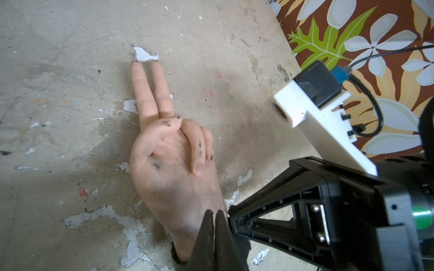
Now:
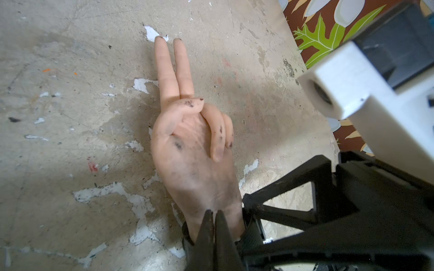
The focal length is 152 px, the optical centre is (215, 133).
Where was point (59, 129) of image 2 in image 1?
[50, 157]
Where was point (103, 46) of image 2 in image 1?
[93, 72]
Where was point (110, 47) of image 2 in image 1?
[99, 71]
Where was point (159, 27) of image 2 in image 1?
[148, 46]
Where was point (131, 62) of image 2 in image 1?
[121, 84]
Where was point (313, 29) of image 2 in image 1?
[307, 32]
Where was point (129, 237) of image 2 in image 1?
[120, 259]
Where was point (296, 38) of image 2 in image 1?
[290, 41]
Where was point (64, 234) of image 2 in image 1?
[55, 262]
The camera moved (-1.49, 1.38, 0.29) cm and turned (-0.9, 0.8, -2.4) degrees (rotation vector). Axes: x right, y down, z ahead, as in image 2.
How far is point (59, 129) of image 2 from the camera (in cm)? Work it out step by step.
Same point in image 1: (50, 157)
Lens distortion: small
With the camera's turn undone = (50, 157) rotated by (0.9, -0.8, 2.4) degrees = (45, 148)
Parallax in y = 148 - 129 = 19 px
Pixels from centre = 148 - 133 = 15 px
Depth = (focal length × move down - pixels from centre × move ahead) / parallax = (152 × 1.38 - 15 × 0.29) / 19 = (209.76 - 4.35) / 19 = 205.41 / 19 = 10.8 cm
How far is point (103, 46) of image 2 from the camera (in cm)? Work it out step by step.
Same point in image 1: (93, 72)
Lens distortion: small, but non-square pixels can throw off triangulation
Estimated depth ≈ 15.3 cm
